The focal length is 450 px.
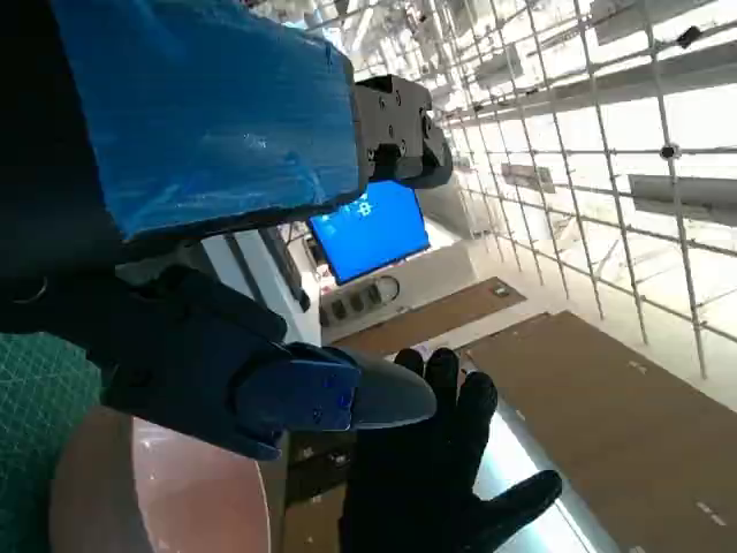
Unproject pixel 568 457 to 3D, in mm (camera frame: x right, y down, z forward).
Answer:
(1121, 994, 2498)

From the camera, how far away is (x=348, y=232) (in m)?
1.342

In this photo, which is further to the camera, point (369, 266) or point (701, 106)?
point (701, 106)

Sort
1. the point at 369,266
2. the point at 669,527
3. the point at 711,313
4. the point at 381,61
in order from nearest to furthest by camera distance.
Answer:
the point at 369,266 < the point at 669,527 < the point at 711,313 < the point at 381,61

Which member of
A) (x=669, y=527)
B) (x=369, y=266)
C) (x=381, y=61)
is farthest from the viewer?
(x=381, y=61)

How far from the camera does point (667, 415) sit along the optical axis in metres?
2.556

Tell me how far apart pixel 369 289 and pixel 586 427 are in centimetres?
232.2

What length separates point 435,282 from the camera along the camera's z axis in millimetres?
4484

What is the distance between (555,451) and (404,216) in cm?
193.2

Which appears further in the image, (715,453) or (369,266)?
(715,453)

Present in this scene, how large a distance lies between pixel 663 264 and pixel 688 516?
1.873 metres

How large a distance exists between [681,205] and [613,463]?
1.763 metres

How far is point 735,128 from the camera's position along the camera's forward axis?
2.503 m

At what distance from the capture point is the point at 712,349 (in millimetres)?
2998

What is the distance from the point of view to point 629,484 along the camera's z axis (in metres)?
2.259

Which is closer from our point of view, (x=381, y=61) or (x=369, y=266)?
(x=369, y=266)

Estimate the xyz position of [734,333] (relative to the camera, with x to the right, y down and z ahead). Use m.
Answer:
(2.379, 0.350, 2.897)

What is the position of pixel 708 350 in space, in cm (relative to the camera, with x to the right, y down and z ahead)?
(229.3, 47.9, 299.9)

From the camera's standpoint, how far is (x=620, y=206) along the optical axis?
11.491 feet

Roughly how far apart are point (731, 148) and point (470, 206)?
122.38 inches

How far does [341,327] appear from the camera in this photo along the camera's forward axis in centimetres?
445.1

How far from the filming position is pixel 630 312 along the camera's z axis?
3609 millimetres

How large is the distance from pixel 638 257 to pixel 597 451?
172.7 centimetres
